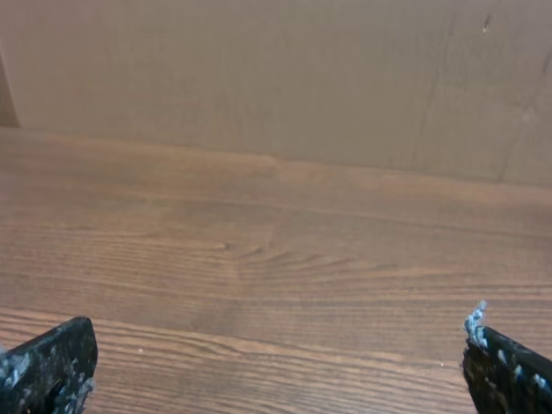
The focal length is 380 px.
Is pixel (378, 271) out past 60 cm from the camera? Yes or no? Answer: no
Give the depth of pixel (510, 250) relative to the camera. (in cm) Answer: 43.1 cm
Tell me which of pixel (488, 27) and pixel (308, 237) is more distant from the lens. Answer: pixel (488, 27)
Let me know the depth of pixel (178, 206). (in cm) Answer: 46.8 cm
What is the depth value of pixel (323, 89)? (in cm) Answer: 56.9 cm
